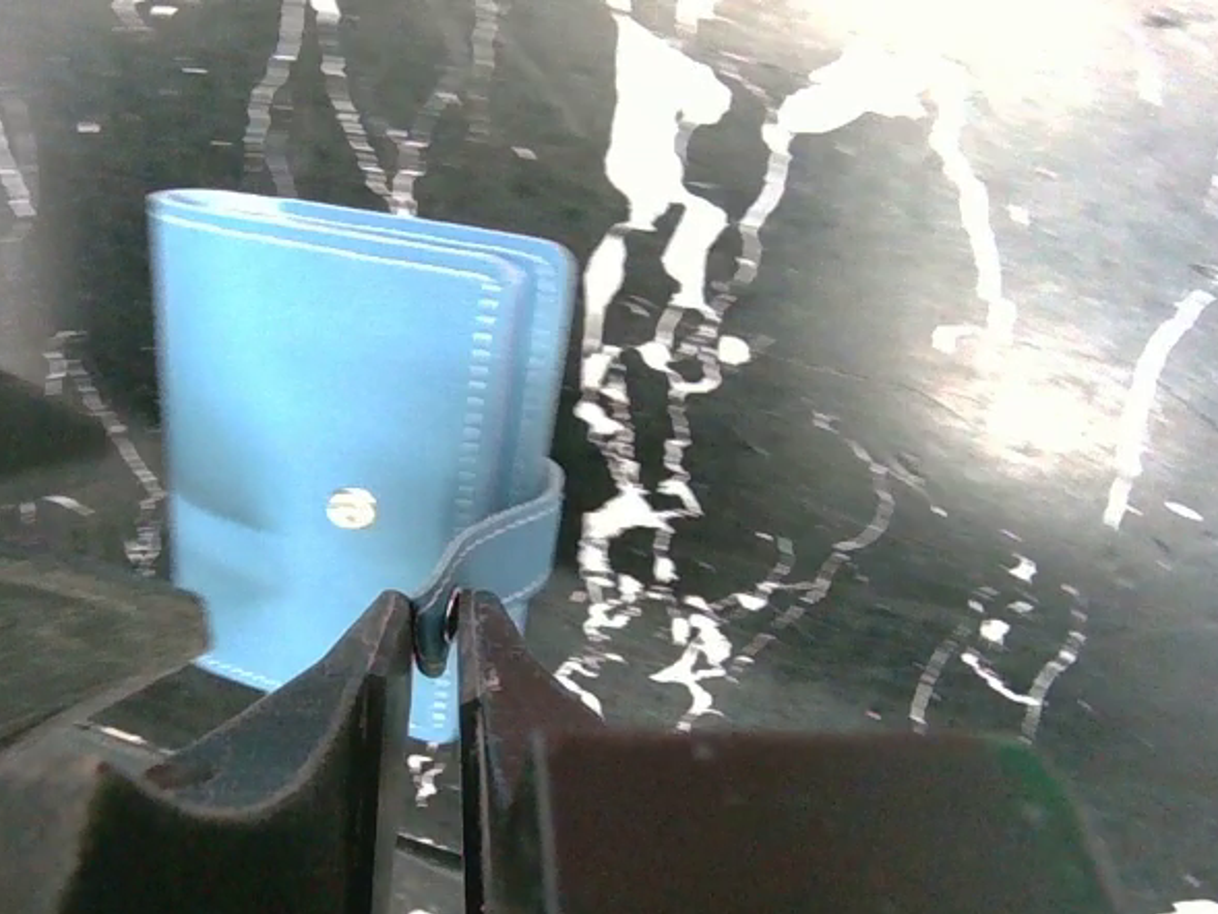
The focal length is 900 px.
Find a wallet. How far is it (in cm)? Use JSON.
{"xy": [362, 329], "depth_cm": 15.9}
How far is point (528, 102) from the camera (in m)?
0.155
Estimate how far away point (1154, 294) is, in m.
0.139
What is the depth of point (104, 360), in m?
0.204
